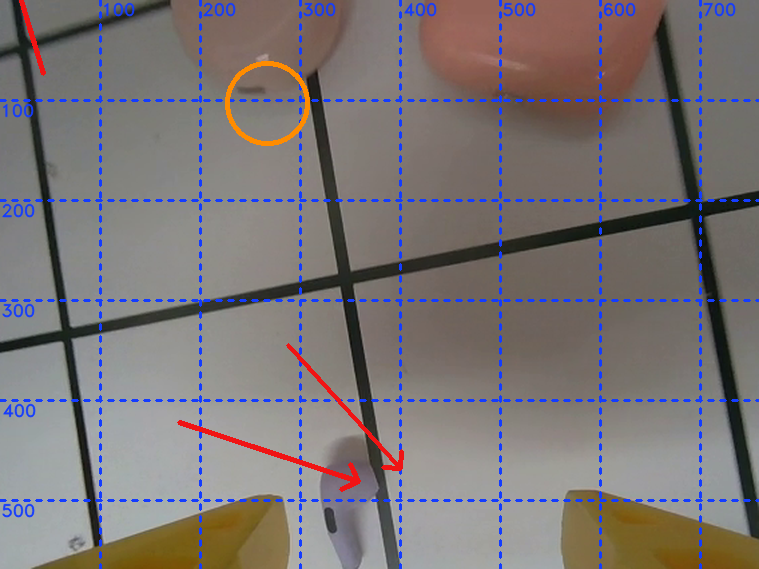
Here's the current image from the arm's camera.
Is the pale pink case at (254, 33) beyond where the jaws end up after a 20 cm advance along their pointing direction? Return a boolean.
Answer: false
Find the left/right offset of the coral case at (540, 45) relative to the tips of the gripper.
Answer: 3 cm to the right
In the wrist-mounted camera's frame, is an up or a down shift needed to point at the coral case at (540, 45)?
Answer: up
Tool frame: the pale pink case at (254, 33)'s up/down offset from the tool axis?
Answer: 8 cm up
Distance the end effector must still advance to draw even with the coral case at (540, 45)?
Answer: approx. 8 cm
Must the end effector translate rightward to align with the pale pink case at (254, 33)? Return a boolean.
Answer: false
